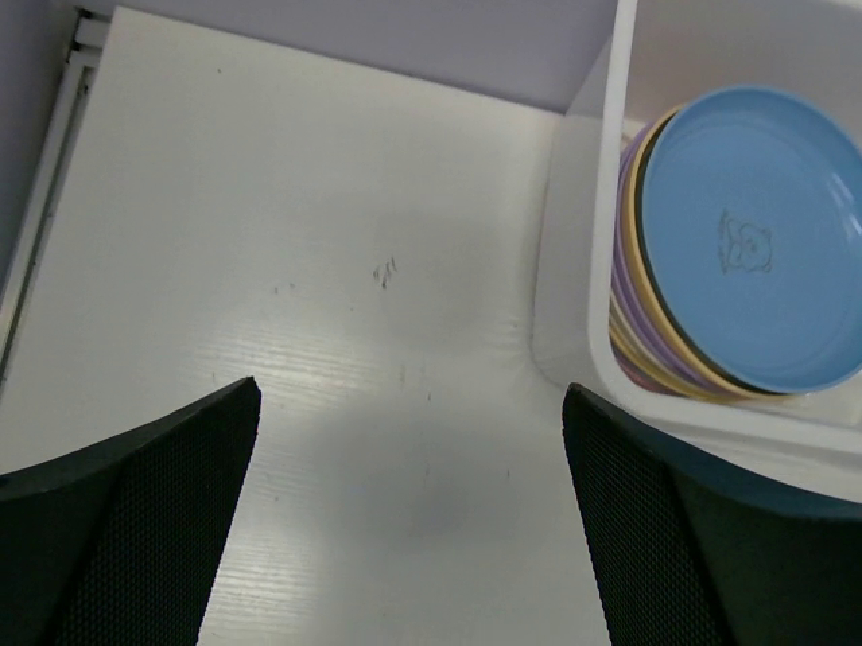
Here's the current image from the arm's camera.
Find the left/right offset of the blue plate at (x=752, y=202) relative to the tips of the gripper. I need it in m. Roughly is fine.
0.22 m right
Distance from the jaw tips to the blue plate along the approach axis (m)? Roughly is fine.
about 0.20 m
